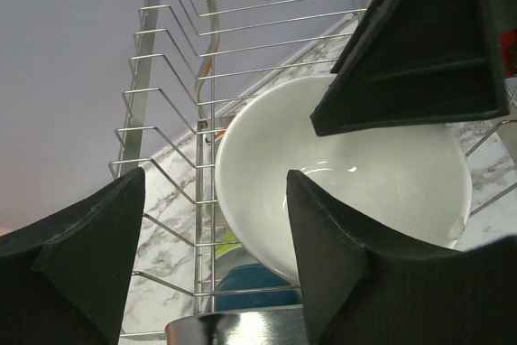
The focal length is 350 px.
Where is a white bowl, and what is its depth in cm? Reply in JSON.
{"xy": [403, 175], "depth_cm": 18.9}
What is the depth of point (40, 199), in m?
0.586
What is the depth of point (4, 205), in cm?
54.6
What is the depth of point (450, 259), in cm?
4.2
